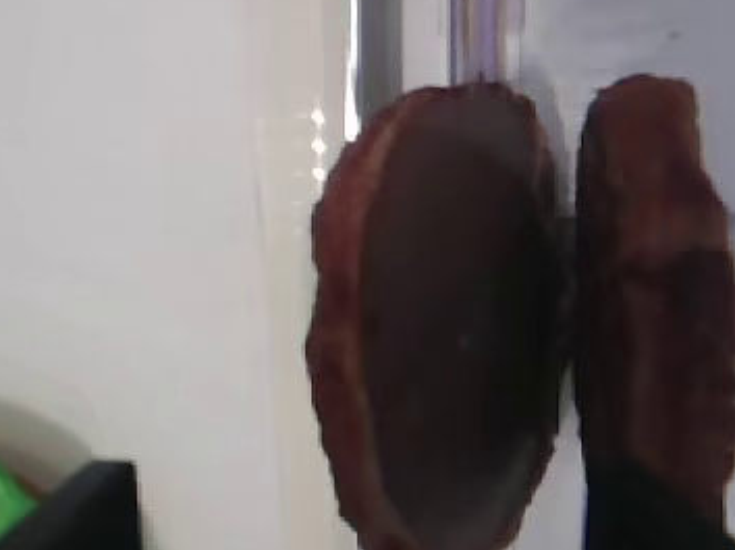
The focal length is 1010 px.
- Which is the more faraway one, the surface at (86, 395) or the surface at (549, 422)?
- The surface at (86, 395).
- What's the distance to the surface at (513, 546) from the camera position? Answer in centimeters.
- About 25.0 cm.
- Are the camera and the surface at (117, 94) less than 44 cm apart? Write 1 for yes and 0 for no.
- 1
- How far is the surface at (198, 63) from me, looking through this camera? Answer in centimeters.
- About 23.7 cm.
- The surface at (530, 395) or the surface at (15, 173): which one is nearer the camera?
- The surface at (530, 395).
